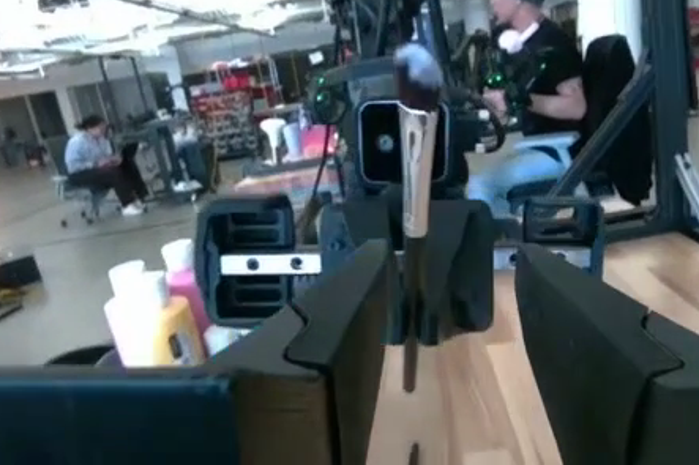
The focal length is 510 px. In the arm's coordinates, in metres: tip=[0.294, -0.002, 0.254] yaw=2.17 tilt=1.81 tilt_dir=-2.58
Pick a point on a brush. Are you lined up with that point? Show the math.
Brush: at (417, 70)
Going straight down, the gripper lands at: (455, 274)
Offset right in the picture ≈ 0.000 m
Offset up in the picture ≈ 0.000 m
Picture right, in the arm's axes = (cos(yaw), sin(yaw)) = (cos(2.17), sin(2.17)) = (-0.564, 0.826)
Picture up, in the arm's axes = (-sin(yaw), cos(yaw)) = (-0.826, -0.564)
Move = offset right * picture right + offset up * picture up = 0.000 * (-0.564, 0.826) + 0.000 * (-0.826, -0.564) = (0.000, 0.000) m
New position = tip + move = (0.294, -0.002) + (0.000, 0.000) = (0.294, -0.002) m
Distance to move = sqrt(0.000^2 + 0.000^2) = 0.000 m
Lined up (within 0.02 m)? 0.000 < 0.02, so yes
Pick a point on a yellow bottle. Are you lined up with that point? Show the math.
Yellow bottle: at (150, 320)
Going straight down, the gripper lands at: (455, 274)
Offset right in the picture ≈ -0.227 m
Offset up in the picture ≈ 0.267 m (measured in the arm's xy plane; from this camera angle, the point appears below the landing spot)
Picture right, in the arm's axes = (cos(yaw), sin(yaw)) = (cos(2.17), sin(2.17)) = (-0.564, 0.826)
Picture up, in the arm's axes = (-sin(yaw), cos(yaw)) = (-0.826, -0.564)
Move = offset right * picture right + offset up * picture up = -0.227 * (-0.564, 0.826) + 0.267 * (-0.826, -0.564) = (-0.093, -0.338) m
New position = tip + move = (0.294, -0.002) + (-0.093, -0.338) = (0.201, -0.340) m
Distance to move = sqrt((-0.093)^2 + (-0.338)^2) = 0.351 m
Lined up (within 0.02 m)? 0.351 >= 0.02, so no
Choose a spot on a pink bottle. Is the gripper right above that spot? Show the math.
Pink bottle: at (179, 251)
Going straight down, the gripper lands at: (455, 274)
Offset right in the picture ≈ -0.235 m
Offset up in the picture ≈ 0.349 m
Picture right, in the arm's axes = (cos(yaw), sin(yaw)) = (cos(2.17), sin(2.17)) = (-0.564, 0.826)
Picture up, in the arm's axes = (-sin(yaw), cos(yaw)) = (-0.826, -0.564)
Move = offset right * picture right + offset up * picture up = -0.235 * (-0.564, 0.826) + 0.349 * (-0.826, -0.564) = (-0.156, -0.391) m
New position = tip + move = (0.294, -0.002) + (-0.156, -0.391) = (0.138, -0.393) m
Distance to move = sqrt((-0.156)^2 + (-0.391)^2) = 0.421 m
Lined up (within 0.02 m)? 0.421 >= 0.02, so no
